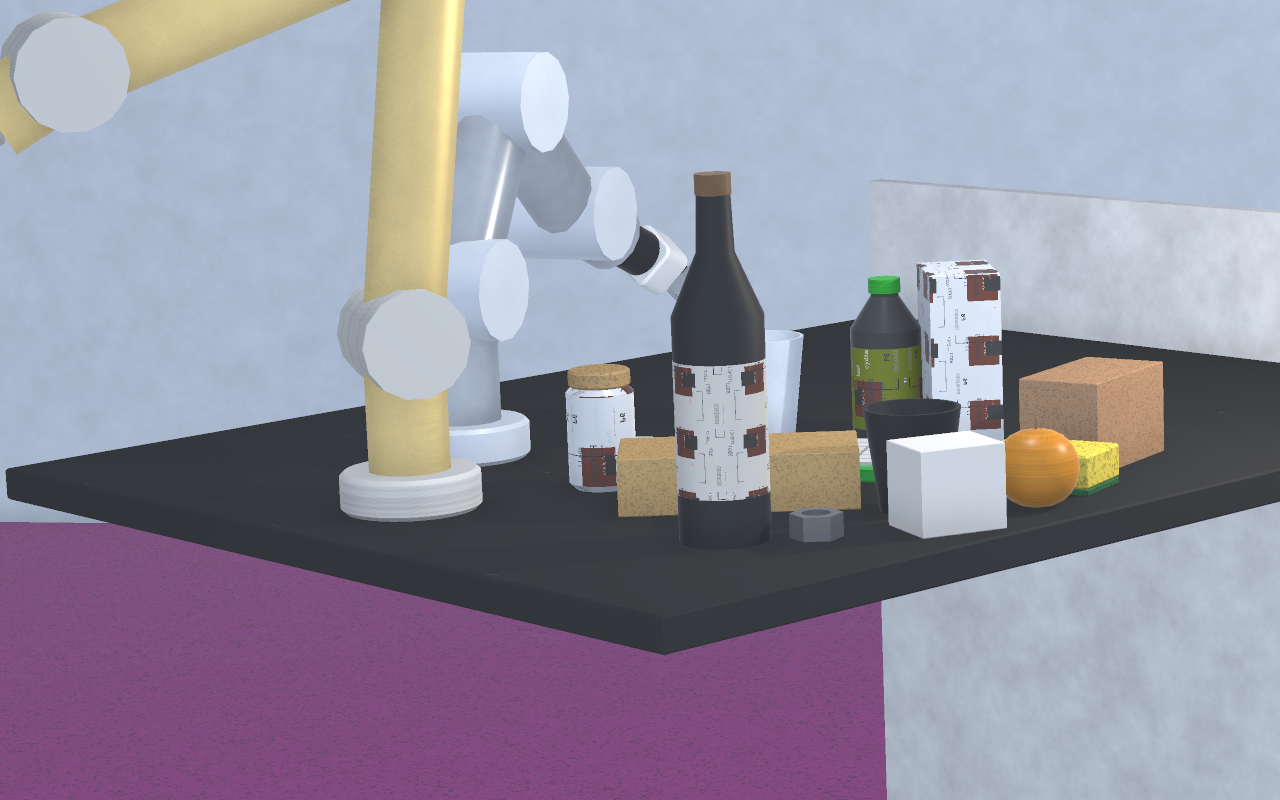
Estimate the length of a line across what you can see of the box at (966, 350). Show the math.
Actual size ≈ 7.2 cm
Edge pixels: (922, 351), (1001, 350)
Size in pixels = sqrt((1001 - 922)^2 + (351 - 350)^2) = 79 px
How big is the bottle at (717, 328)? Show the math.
Actual size ≈ 30.4 cm
Edge pixels: (712, 171), (725, 548)
Size in pixels = sqrt((725 - 712)^2 + (548 - 171)^2) = 377 px
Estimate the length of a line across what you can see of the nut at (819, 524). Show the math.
Actual size ≈ 4.4 cm
Edge pixels: (789, 524), (843, 524)
Size in pixels = 843 - 789 = 54 px
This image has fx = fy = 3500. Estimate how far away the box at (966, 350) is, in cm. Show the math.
Distance from the camera = focal length * actual size / size in pixels = 3500 * 7.2 / 79 = 319.0 cm
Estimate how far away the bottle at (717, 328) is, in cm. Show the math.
Distance from the camera = focal length * actual size / size in pixels = 3500 * 30.4 / 377 = 282.2 cm
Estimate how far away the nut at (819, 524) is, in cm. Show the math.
Distance from the camera = focal length * actual size / size in pixels = 3500 * 4.4 / 54 = 285.2 cm
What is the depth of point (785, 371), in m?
3.239
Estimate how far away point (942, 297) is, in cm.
318.0
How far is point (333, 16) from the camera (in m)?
5.829
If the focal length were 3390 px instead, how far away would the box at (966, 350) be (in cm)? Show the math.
Distance from the camera = focal length * actual size / size in pixels = 3390 * 7.2 / 79 = 309.0 cm
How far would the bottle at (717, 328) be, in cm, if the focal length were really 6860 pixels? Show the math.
Distance from the camera = focal length * actual size / size in pixels = 6860 * 30.4 / 377 = 553.2 cm
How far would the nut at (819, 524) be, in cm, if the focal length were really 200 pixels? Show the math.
Distance from the camera = focal length * actual size / size in pixels = 200 * 4.4 / 54 = 16.3 cm
